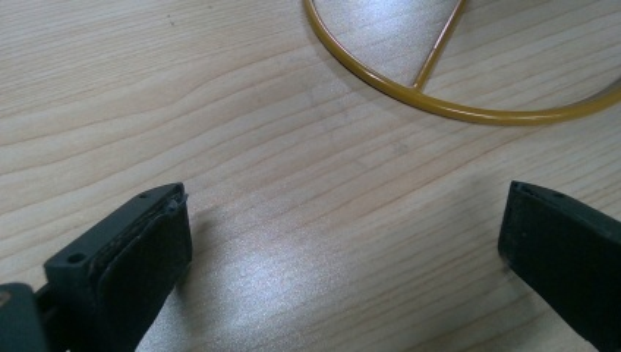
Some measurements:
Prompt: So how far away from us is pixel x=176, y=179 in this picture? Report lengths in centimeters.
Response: 11.9 centimeters

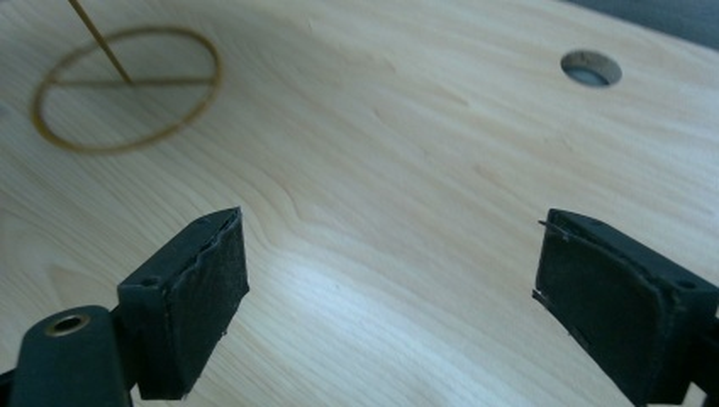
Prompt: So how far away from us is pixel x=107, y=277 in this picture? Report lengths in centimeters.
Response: 23.7 centimeters

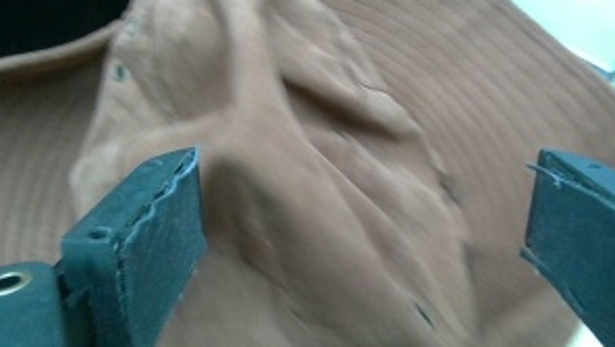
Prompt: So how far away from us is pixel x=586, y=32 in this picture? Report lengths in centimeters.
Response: 127.5 centimeters

